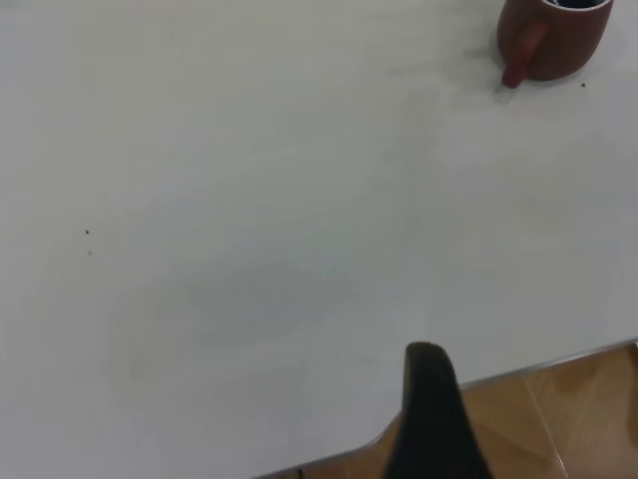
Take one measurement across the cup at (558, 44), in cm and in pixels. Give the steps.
Actual span ≈ 9.1 cm
Opposite edges: (496, 44), (598, 44)
Apparent span = 598 − 496 = 102 px
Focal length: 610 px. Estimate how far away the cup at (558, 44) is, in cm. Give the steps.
Depth = focal length × actual span ÷ apparent span = 610 × 9.1 ÷ 102 = 54.4 cm
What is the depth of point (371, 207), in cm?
54.4
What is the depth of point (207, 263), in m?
0.52
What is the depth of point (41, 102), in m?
0.60
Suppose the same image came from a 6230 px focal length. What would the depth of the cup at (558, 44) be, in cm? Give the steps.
Depth = focal length × actual span ÷ apparent span = 6230 × 9.1 ÷ 102 = 555.8 cm
